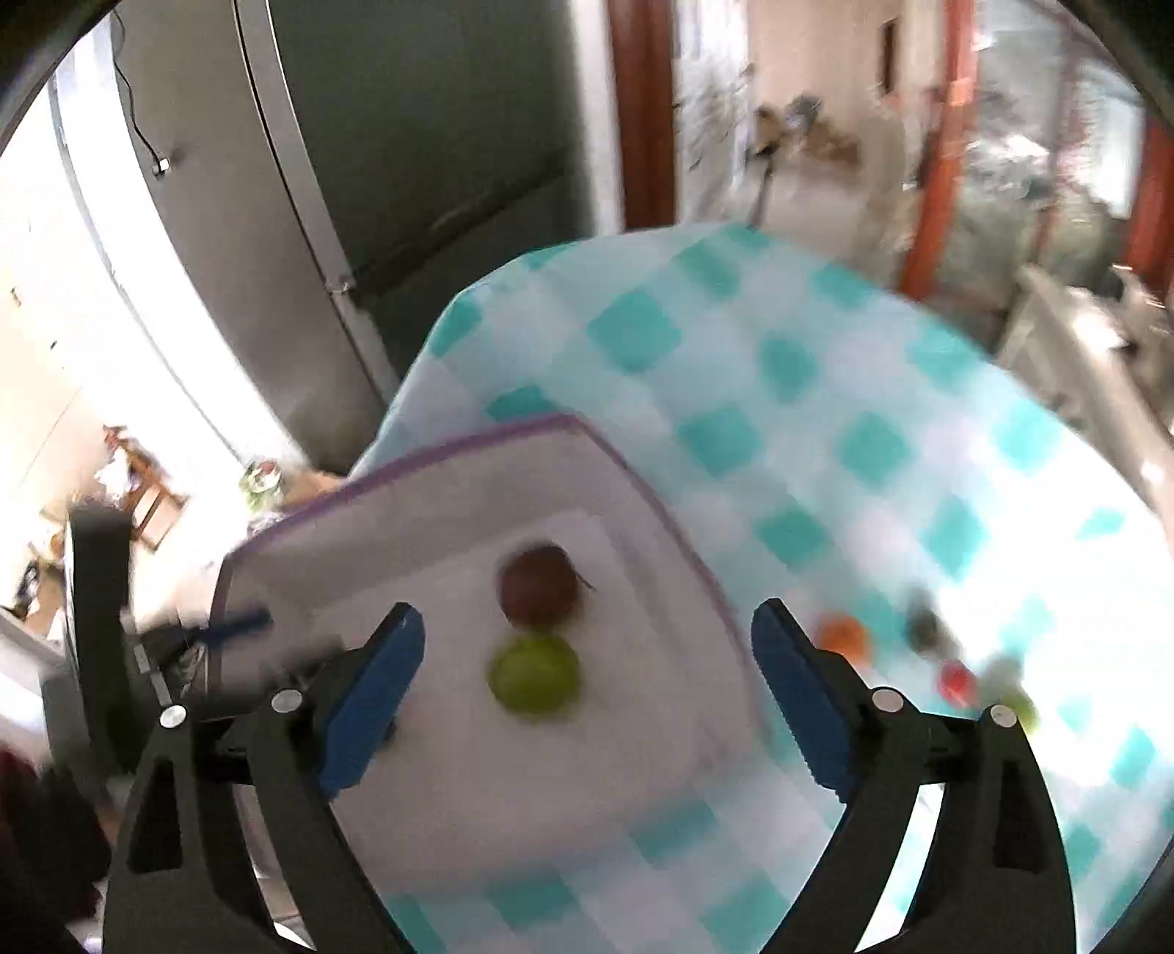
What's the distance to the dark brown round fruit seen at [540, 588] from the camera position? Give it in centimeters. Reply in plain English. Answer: The distance from the camera to the dark brown round fruit seen at [540, 588] is 28.9 cm.
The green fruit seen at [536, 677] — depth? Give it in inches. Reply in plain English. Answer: The depth of the green fruit seen at [536, 677] is 10.2 in.
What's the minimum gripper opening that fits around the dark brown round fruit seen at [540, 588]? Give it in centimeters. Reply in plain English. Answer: The dark brown round fruit seen at [540, 588] measures 5.6 cm across.
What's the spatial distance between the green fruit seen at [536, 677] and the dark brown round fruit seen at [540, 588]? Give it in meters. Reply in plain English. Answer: The 3D distance between the green fruit seen at [536, 677] and the dark brown round fruit seen at [540, 588] comes to 0.059 m.
